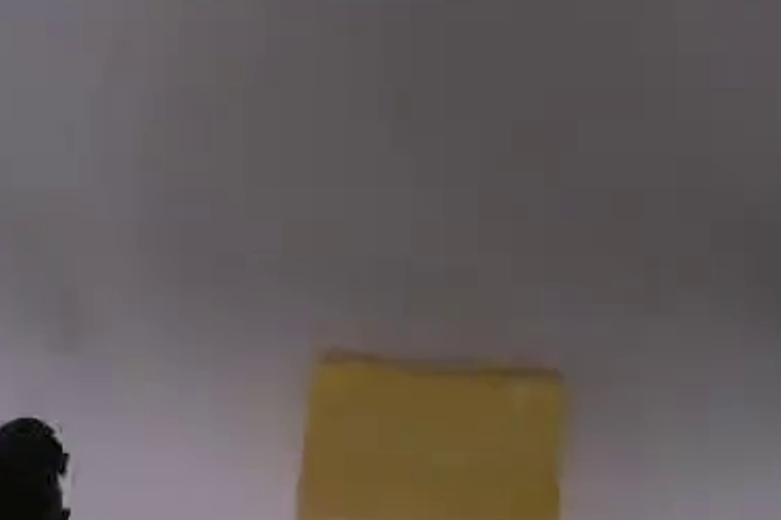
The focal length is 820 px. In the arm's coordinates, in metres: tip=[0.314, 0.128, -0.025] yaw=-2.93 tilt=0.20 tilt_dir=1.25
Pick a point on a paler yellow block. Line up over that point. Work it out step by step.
Paler yellow block: pixel (428, 498)
Where the gripper would land: (459, 403)
Error right in the image ≈ -0.003 m
Error up in the image ≈ -0.008 m
Image right, in the arm's axes = (cos(yaw), sin(yaw)) = (cos(-2.93), sin(-2.93)) = (-0.978, -0.210)
Image up, in the arm's axes = (-sin(yaw), cos(yaw)) = (0.210, -0.978)
Move = error right × image right + error up × image up = -0.003 × (-0.978, -0.210) + (-0.008) × (0.210, -0.978) = (0.001, 0.008) m
Target = tip + move = (0.314, 0.128) + (0.001, 0.008) = (0.315, 0.136) m
Distance to move = √(0.001² + 0.008²) = 0.008 m
Lined up to begin with (within 0.02 m)? 0.008 < 0.02, so yes
